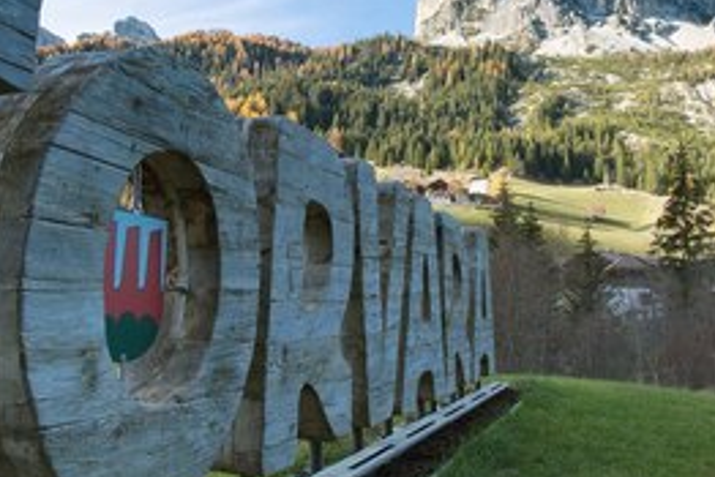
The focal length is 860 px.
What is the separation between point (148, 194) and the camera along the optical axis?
413 cm

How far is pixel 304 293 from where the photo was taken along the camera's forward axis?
5483 millimetres

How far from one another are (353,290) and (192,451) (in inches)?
109

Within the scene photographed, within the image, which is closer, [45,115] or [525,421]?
[45,115]

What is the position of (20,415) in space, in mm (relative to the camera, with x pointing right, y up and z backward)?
(-1063, -548, -2753)

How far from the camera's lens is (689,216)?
51.7m

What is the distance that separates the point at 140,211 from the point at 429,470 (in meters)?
4.08

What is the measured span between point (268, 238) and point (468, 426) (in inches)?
236

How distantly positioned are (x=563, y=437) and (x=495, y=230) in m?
41.5

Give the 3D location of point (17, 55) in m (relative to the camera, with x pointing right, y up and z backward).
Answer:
(-1.09, 0.58, -2.64)

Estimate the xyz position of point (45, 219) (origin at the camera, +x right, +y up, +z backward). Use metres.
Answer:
(-1.02, 0.07, -2.78)

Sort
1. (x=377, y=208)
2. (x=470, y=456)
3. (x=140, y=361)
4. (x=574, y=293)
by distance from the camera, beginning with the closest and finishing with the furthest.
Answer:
(x=140, y=361) < (x=377, y=208) < (x=470, y=456) < (x=574, y=293)

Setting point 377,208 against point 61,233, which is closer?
point 61,233

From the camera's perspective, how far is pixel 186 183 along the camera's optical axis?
12.6 feet

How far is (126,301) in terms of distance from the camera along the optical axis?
388cm

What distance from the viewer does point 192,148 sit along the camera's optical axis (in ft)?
11.9

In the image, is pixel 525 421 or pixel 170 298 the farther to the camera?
pixel 525 421

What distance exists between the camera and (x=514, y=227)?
165 feet

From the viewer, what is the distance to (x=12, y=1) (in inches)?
103

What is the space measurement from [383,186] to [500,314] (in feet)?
99.2

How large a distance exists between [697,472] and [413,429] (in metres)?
2.69

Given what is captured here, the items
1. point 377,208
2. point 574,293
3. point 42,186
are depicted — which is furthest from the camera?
point 574,293

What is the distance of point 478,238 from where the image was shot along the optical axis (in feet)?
38.7
